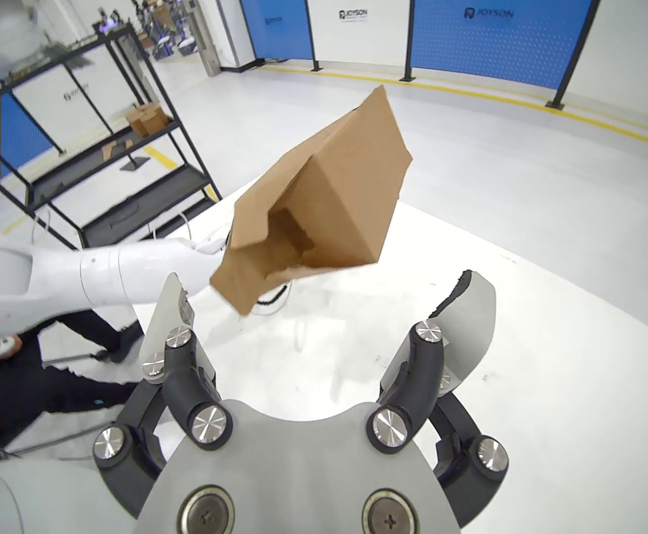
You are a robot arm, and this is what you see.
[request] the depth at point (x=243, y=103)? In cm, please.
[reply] 313.7 centimetres
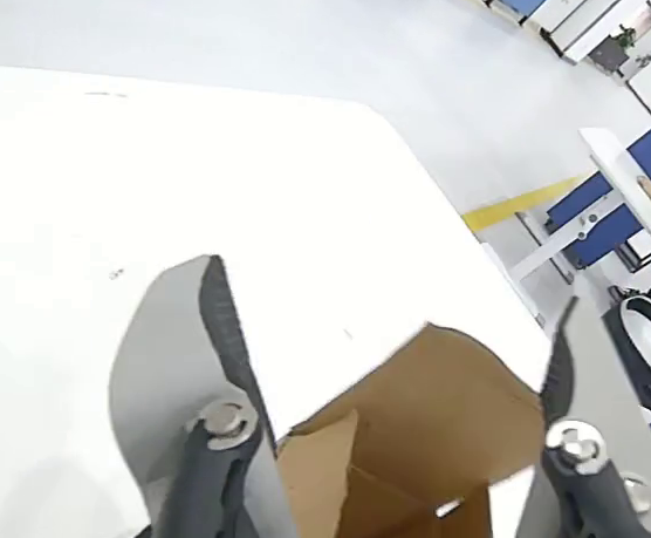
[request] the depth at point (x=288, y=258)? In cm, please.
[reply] 41.6 centimetres
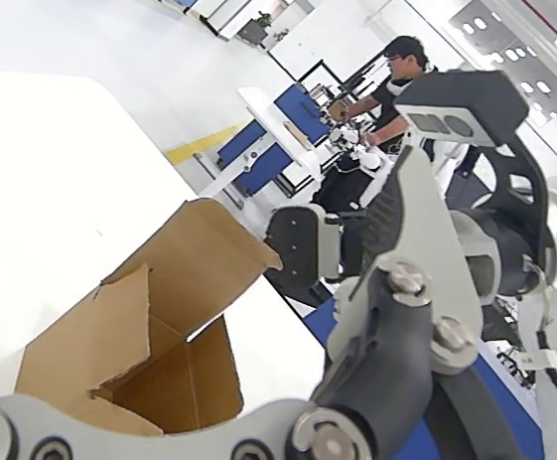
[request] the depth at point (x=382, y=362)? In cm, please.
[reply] 8.2 centimetres
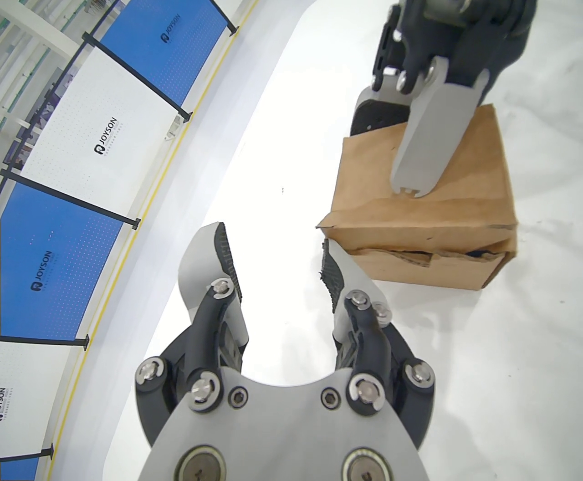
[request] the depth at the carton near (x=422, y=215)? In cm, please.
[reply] 10.0 centimetres
